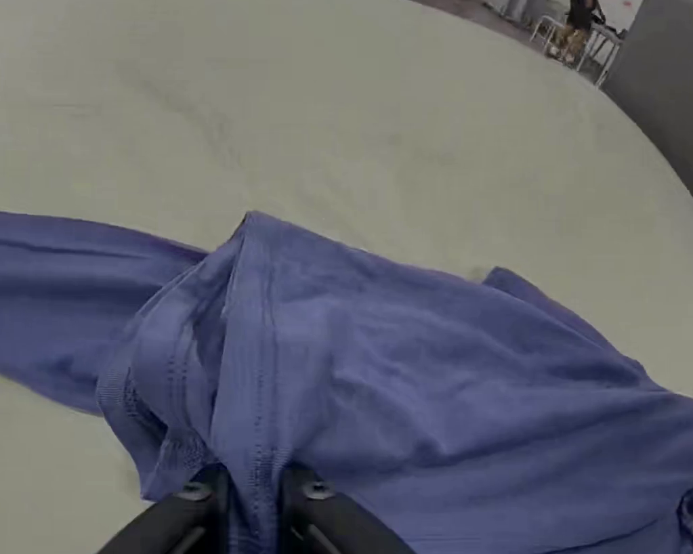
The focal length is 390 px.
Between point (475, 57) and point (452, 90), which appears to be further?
point (475, 57)

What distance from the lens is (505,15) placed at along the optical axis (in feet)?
16.232

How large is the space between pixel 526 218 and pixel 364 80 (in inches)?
9.78

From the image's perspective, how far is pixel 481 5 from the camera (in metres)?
5.180

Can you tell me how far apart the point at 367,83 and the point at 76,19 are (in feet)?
1.582

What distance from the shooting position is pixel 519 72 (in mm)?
739

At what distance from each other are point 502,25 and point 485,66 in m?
5.368

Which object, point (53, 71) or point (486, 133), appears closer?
point (53, 71)

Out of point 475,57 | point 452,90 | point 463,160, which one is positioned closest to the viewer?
point 463,160

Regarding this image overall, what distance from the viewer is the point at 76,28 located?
1.310 feet

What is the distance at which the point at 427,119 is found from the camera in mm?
418

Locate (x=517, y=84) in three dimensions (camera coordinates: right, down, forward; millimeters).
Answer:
(347, -363, 658)

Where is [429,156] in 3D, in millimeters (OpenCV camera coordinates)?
(85, -116, 368)

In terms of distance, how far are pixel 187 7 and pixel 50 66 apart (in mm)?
289

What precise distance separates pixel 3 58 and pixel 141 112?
306 millimetres

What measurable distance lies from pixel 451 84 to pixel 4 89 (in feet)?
1.933

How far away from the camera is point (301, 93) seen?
377mm

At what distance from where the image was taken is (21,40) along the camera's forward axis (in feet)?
1.177

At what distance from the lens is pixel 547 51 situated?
14.142ft

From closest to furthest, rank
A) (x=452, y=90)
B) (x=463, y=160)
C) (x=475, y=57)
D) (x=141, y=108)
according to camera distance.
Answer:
(x=141, y=108), (x=463, y=160), (x=452, y=90), (x=475, y=57)

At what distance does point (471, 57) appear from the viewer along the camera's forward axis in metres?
0.677

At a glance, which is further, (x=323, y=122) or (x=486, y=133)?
(x=486, y=133)

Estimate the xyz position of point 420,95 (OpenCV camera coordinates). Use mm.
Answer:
(103, -227, 459)
